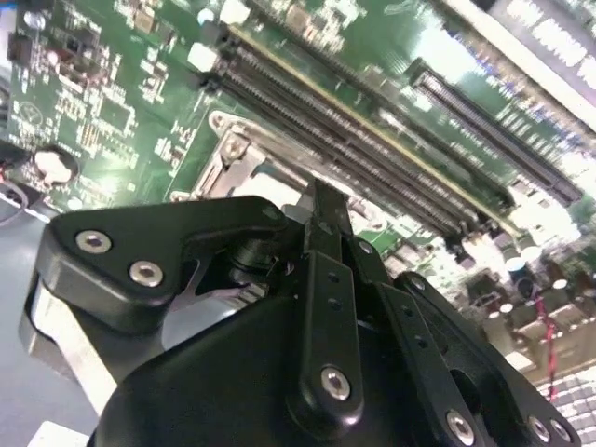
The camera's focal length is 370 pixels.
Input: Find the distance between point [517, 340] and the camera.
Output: about 203 mm
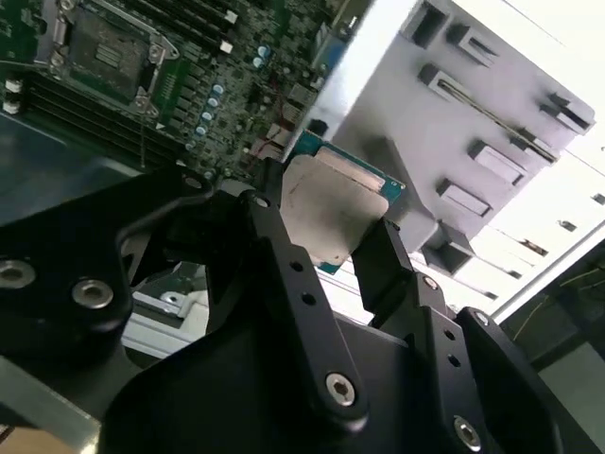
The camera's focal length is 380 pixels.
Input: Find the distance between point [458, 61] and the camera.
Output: about 315 mm
